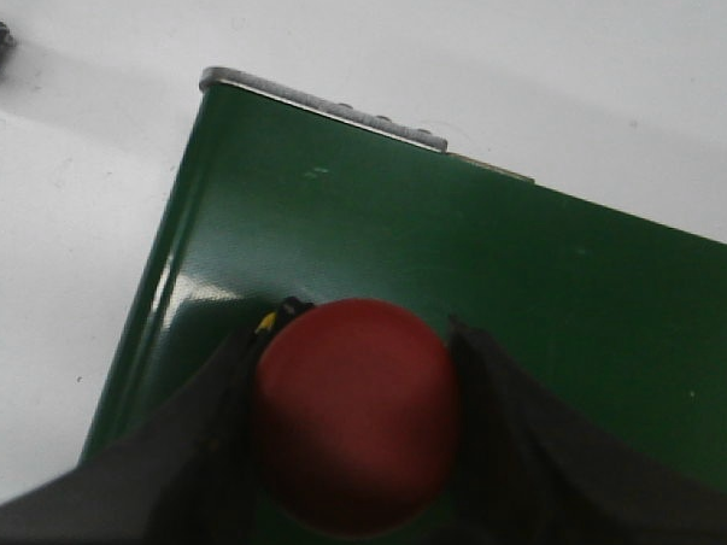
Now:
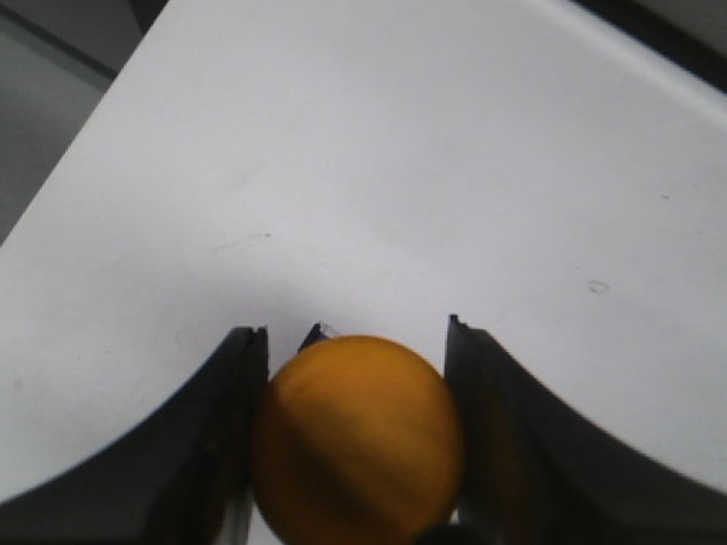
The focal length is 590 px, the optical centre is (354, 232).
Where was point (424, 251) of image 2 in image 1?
out of view
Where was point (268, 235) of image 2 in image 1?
out of view
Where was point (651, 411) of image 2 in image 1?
[344, 98]
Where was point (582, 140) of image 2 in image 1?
out of view
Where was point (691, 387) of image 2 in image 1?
[382, 71]
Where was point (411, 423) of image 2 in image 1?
moved
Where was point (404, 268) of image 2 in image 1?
out of view
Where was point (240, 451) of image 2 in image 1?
on the gripper
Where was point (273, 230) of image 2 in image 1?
out of view
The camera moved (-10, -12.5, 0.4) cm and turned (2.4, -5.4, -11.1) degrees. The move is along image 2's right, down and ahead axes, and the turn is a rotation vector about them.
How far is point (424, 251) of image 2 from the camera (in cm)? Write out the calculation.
Match in image 1: out of view, so can't triangulate
Depth by eye ~ 25.8 cm
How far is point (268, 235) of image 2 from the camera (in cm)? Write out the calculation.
Match in image 1: out of view, so can't triangulate
Depth by eye ~ 25.1 cm
